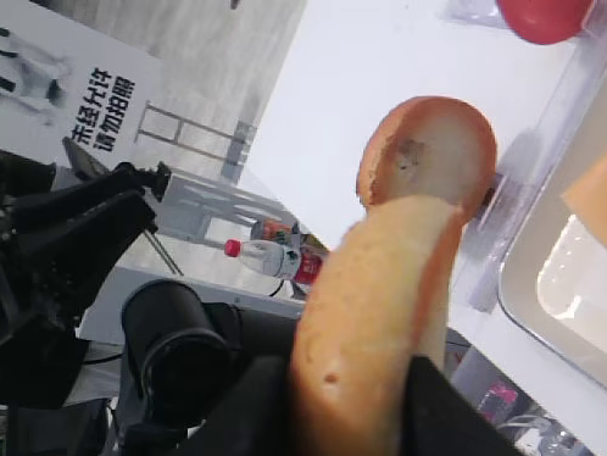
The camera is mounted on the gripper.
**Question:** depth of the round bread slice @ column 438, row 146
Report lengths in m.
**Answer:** about 0.373 m

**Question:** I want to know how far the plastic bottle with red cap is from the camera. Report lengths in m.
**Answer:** about 1.278 m

